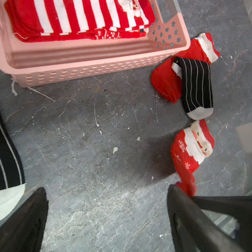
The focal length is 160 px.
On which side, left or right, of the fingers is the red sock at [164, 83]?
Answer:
right
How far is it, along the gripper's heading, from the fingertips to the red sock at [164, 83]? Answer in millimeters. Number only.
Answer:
265
